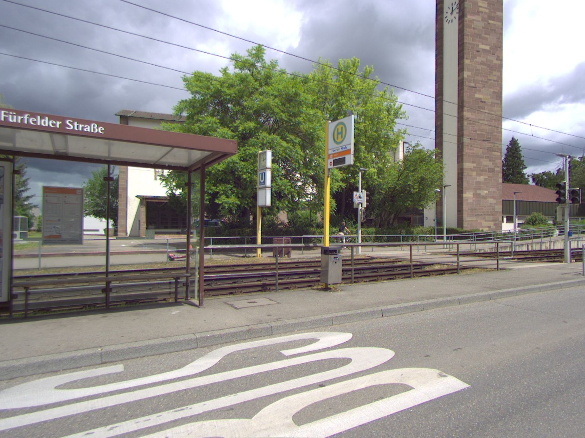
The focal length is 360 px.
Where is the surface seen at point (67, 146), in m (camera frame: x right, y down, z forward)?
(-3.18, -0.99, 5.00)

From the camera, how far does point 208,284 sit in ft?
29.7

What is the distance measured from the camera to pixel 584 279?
978 cm

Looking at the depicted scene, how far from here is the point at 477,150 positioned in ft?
124

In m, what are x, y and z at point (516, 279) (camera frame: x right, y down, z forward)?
(5.31, 1.38, 8.72)

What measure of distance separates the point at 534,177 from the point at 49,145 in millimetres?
76110

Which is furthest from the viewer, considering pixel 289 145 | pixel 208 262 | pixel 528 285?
pixel 289 145

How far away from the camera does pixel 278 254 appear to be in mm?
15576

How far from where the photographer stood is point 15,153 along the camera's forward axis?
5.03m

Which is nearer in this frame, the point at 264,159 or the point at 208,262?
the point at 208,262

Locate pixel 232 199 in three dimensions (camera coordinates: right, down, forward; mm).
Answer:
(-2767, -863, 16506)

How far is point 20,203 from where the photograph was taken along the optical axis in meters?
4.96

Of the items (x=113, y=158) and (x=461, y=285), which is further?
(x=461, y=285)

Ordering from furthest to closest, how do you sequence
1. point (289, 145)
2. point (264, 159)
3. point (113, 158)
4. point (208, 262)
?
1. point (289, 145)
2. point (264, 159)
3. point (208, 262)
4. point (113, 158)

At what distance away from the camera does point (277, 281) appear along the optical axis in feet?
29.5

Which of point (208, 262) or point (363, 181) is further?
point (363, 181)

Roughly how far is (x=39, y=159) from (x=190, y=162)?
2.15 m

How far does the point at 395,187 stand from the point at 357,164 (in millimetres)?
5121

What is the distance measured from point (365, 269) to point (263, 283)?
482cm

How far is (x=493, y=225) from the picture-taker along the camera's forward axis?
1509 inches

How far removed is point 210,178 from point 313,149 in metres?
5.94

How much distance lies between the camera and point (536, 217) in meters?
40.8

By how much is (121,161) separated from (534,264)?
41.9ft
